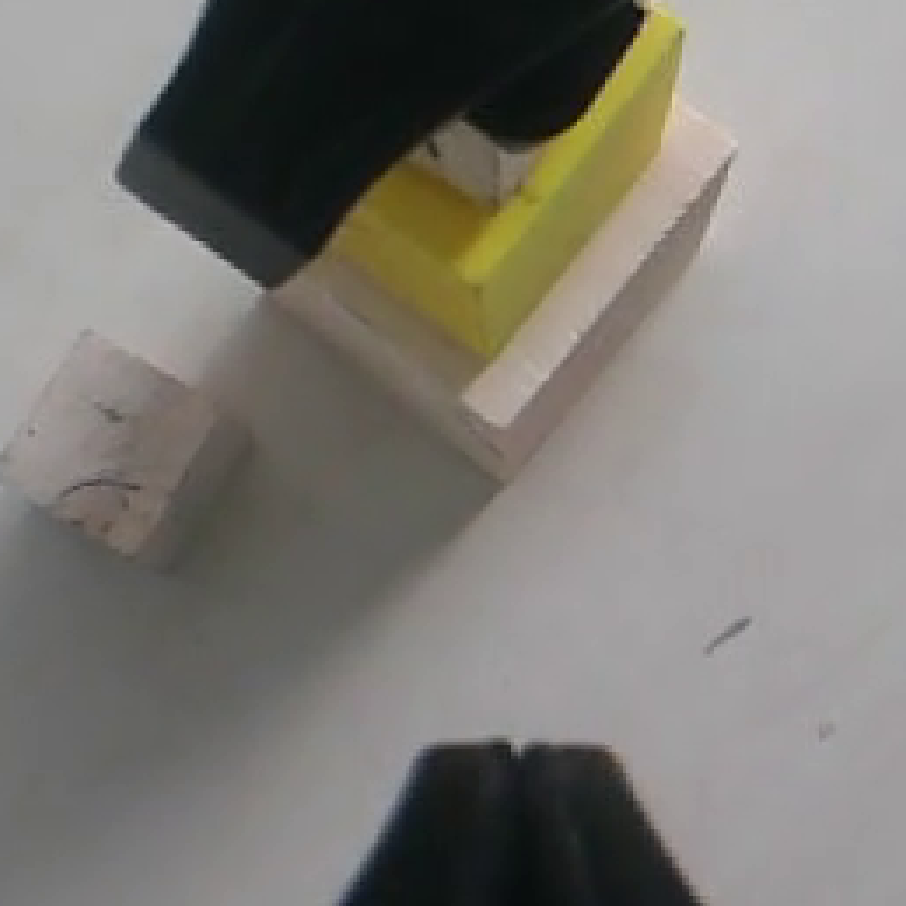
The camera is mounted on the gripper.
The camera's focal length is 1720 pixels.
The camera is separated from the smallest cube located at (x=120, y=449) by 387 millimeters.
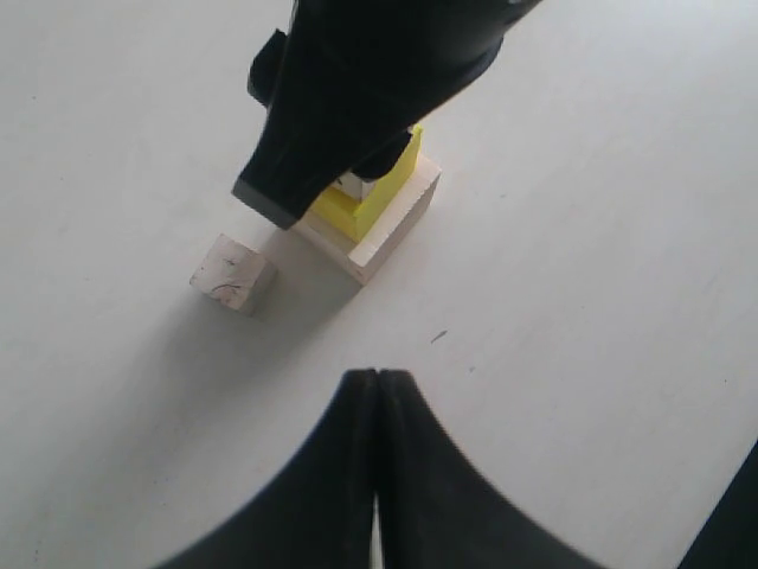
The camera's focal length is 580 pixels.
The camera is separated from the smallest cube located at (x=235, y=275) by 385 millimeters.
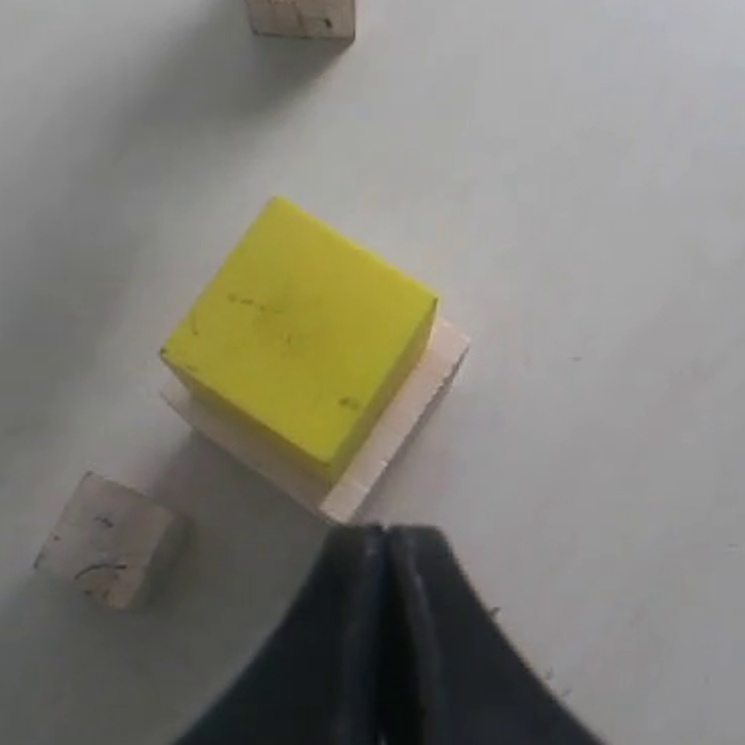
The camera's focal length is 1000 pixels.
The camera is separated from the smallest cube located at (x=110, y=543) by 370 millimeters.
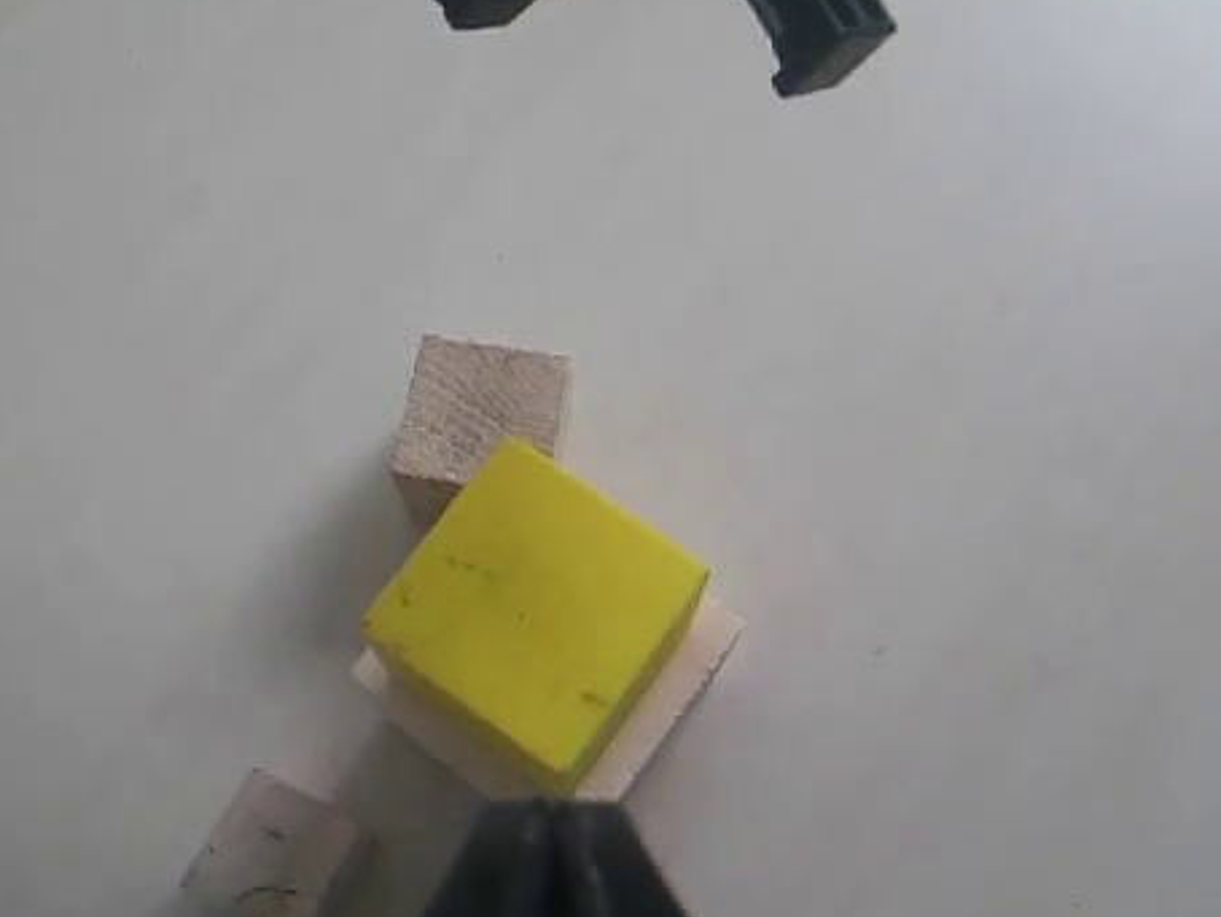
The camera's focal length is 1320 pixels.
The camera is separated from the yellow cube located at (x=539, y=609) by 304 millimeters.
